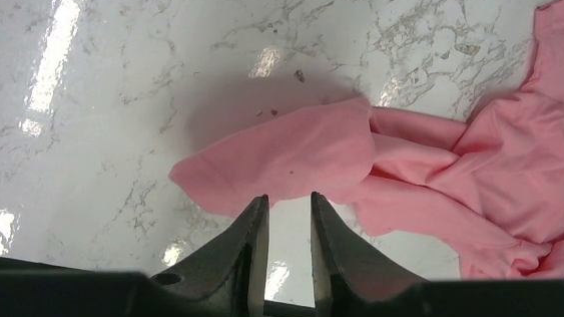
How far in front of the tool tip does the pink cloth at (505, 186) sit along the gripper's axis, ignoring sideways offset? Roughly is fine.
16 cm
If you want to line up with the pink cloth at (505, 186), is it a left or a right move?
Right
